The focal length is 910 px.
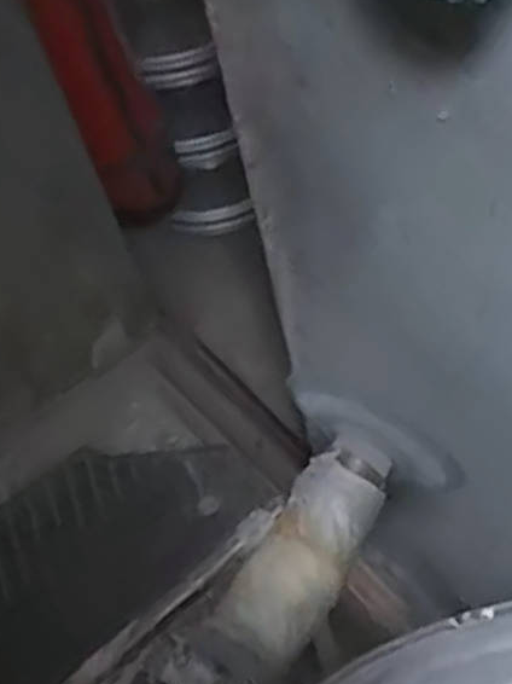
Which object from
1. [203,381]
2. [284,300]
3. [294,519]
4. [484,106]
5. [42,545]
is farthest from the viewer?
[203,381]

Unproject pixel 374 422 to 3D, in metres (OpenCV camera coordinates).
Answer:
(0.085, 0.057, 0.645)

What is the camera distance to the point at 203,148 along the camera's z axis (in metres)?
1.673

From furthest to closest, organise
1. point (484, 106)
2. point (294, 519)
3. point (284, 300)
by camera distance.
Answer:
1. point (284, 300)
2. point (294, 519)
3. point (484, 106)

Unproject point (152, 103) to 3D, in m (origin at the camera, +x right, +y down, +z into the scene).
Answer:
(-0.177, -0.410, 1.555)

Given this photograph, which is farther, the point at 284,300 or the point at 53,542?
the point at 53,542

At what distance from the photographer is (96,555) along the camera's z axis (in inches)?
58.73

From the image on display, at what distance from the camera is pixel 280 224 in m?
0.876

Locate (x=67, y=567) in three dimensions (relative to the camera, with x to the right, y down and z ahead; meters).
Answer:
(-0.298, 0.356, 1.491)

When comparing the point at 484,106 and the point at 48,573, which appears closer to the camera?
the point at 484,106

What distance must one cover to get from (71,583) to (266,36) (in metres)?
1.073

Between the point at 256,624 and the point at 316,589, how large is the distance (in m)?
0.044

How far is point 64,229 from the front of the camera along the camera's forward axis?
5.379 ft

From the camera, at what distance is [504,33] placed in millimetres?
493

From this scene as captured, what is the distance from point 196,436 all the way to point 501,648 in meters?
1.301

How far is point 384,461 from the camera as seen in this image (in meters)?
0.638

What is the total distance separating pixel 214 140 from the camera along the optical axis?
1.678 metres

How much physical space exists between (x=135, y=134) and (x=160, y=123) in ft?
0.154

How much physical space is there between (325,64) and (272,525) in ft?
1.091

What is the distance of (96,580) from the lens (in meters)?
1.488

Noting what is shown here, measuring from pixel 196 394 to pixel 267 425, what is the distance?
16.9 centimetres

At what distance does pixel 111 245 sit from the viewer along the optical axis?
1.713 m
